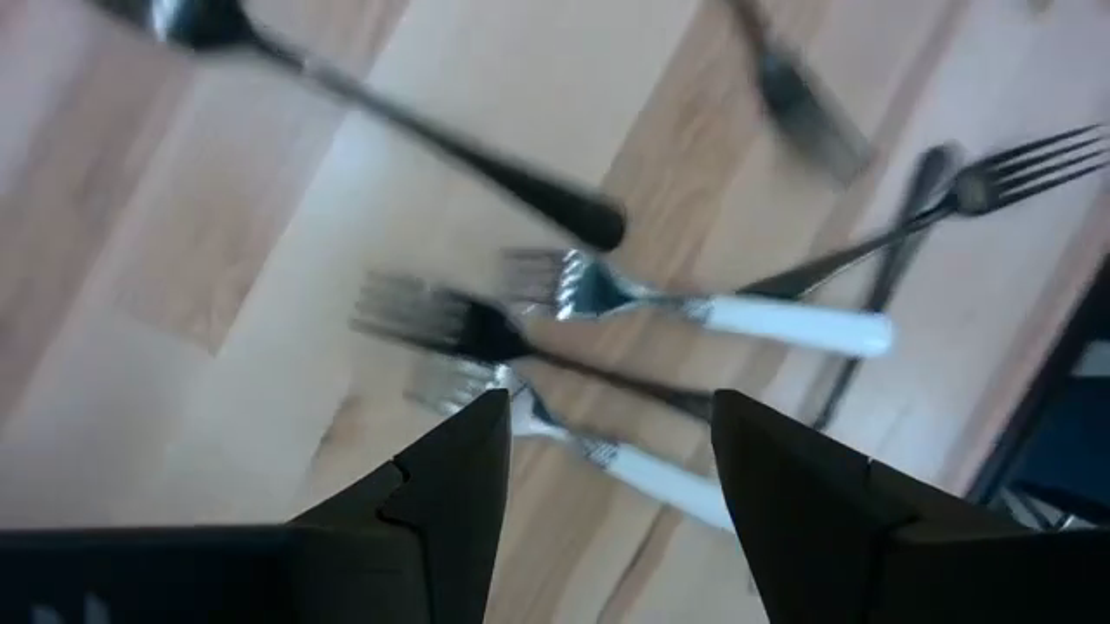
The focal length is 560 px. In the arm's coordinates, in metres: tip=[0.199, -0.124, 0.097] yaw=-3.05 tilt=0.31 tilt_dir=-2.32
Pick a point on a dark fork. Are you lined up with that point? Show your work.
Dark fork: pixel (519, 347)
Going straight down, the gripper lands at: (526, 331)
Gap right in the image: about -0.003 m
Gap up in the image: about -0.006 m
Image right, in the arm's axes = (cos(yaw), sin(yaw)) = (cos(-3.05), sin(-3.05)) = (-0.996, -0.091)
Image up, in the arm's axes = (-sin(yaw), cos(yaw)) = (0.091, -0.996)
Move = gap right * image right + gap up * image up = -0.003 * (-0.996, -0.091) + (-0.006) * (0.091, -0.996) = (0.002, 0.006) m
Goal = tip + move = (0.199, -0.124) + (0.002, 0.006) = (0.201, -0.118) m
Length of the move = sqrt(0.002^2 + 0.006^2) = 0.006 m
Lined up (within 0.02 m)? 0.006 < 0.02, so yes
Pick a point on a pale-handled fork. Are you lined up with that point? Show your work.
Pale-handled fork: pixel (711, 316)
Going straight down, the gripper lands at: (526, 331)
Gap right in the image: about 0.072 m
Gap up in the image: about 0.003 m
Image right, in the arm's axes = (cos(yaw), sin(yaw)) = (cos(-3.05), sin(-3.05)) = (-0.996, -0.091)
Image up, in the arm's axes = (-sin(yaw), cos(yaw)) = (0.091, -0.996)
Move = gap right * image right + gap up * image up = 0.072 * (-0.996, -0.091) + 0.003 * (0.091, -0.996) = (-0.071, -0.010) m
Goal = tip + move = (0.199, -0.124) + (-0.071, -0.010) = (0.128, -0.134) m
Length of the move = sqrt((-0.071)^2 + (-0.010)^2) = 0.072 m
Lined up (within 0.02 m)? 0.072 >= 0.02, so no
